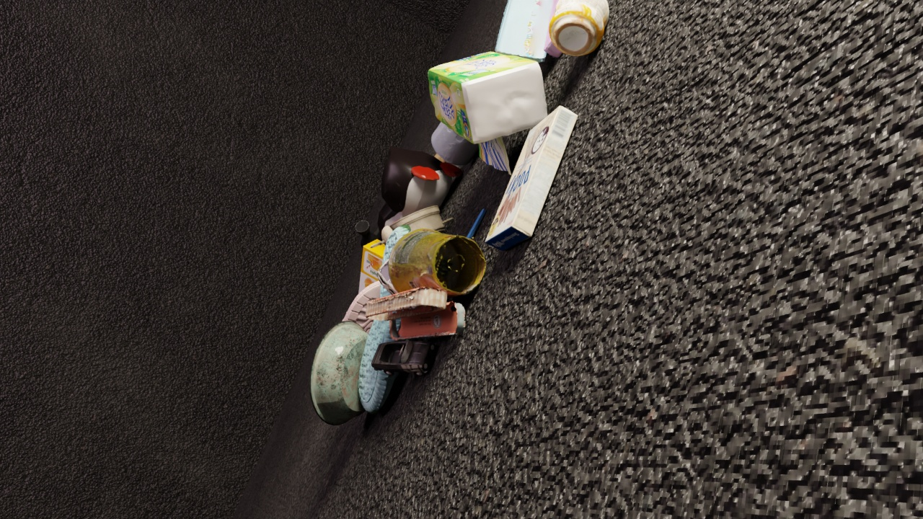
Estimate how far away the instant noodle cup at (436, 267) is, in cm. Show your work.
Opposite edges: (388, 259), (485, 265)
True size ≈ 11.9 cm
Apparent size = √((485 − 388)² + (265 − 259)²) = 97 px
Focal length ≈ 660 px
Distance from the camera = focal length × true size ÷ apparent size = 660 × 11.9 ÷ 97 = 81.0 cm
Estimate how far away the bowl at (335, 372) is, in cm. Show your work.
Opposite edges: (341, 321), (335, 425)
True size ≈ 15.6 cm
Apparent size = √((341 − 335)² + (425 − 321)²) = 104 px
Distance from the camera = focal length × true size ÷ apparent size = 660 × 15.6 ÷ 104 = 99.0 cm
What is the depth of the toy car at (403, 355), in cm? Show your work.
Opposite edges: (374, 354), (434, 360)
True size ≈ 7.5 cm
Apparent size = √((434 − 374)² + (360 − 354)²) = 60 px
Distance from the camera = focal length × true size ÷ apparent size = 660 × 7.5 ÷ 60 = 82.5 cm
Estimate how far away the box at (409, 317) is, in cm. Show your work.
Opposite edges: (367, 317), (464, 309)
True size ≈ 11.9 cm
Apparent size = √((464 − 367)² + (317 − 309)²) = 97 px
Distance from the camera = focal length × true size ÷ apparent size = 660 × 11.9 ÷ 97 = 81.0 cm
